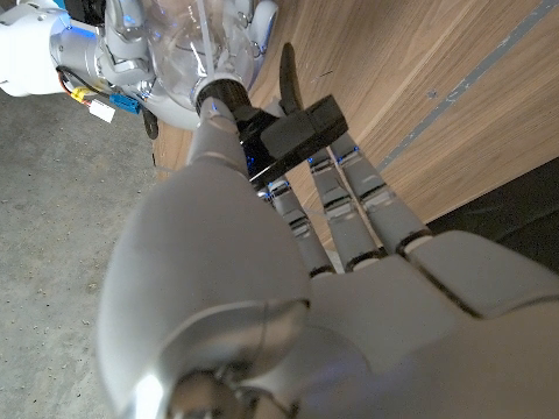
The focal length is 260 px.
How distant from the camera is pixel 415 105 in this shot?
16.63 inches

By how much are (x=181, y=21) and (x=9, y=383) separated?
87.8cm

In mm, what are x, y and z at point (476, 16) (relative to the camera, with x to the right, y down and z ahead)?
(237, -212, 311)

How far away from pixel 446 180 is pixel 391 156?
0.15 metres

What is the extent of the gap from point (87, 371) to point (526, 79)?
104.0 cm

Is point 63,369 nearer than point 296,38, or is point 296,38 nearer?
point 296,38

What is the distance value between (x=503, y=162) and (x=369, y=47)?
1.197 feet

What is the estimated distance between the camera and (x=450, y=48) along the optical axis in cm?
34.4

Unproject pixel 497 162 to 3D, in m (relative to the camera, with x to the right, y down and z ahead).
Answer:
(0.428, -0.085, 0.500)

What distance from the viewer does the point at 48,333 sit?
26.35 inches

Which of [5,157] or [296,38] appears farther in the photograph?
[5,157]

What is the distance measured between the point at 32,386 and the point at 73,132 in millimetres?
674

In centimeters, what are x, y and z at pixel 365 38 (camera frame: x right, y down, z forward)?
(11.5, -20.9, 34.9)

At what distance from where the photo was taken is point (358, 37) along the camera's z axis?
0.35m

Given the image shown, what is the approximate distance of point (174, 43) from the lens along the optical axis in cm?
17.4

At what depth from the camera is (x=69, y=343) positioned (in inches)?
26.39

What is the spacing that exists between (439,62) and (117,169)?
909 mm

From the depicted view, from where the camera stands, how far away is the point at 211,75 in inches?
6.82

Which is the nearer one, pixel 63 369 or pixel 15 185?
pixel 63 369

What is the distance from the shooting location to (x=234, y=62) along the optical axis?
7.06 inches

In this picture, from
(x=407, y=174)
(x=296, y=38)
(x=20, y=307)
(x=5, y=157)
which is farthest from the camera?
(x=5, y=157)

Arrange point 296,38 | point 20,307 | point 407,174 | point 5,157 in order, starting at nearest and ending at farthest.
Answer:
point 296,38 → point 407,174 → point 20,307 → point 5,157

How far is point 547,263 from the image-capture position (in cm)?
46.0
